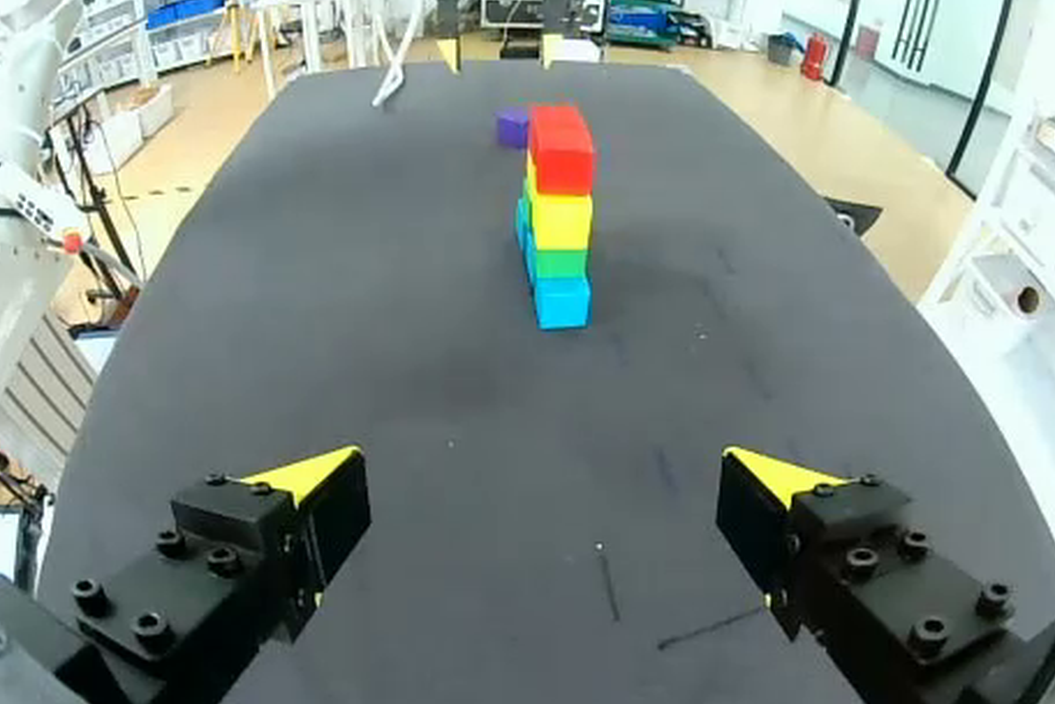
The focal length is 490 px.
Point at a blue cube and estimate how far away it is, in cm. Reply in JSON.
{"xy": [563, 299], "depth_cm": 30.5}
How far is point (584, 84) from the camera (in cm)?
67.4
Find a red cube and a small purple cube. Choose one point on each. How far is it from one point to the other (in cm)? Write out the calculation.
Red cube: at (563, 151), depth ≈ 25.6 cm
Small purple cube: at (512, 121), depth ≈ 49.5 cm
Difference across the image ≈ 11.5 cm
Depth difference = 49.5 - 25.6 = 23.9 cm
Distance = sqrt(difference across the image^2 + depth difference^2) = sqrt(11.5^2 + 23.9^2) = 26.5 cm
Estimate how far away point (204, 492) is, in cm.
6.1
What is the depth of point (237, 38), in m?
3.117
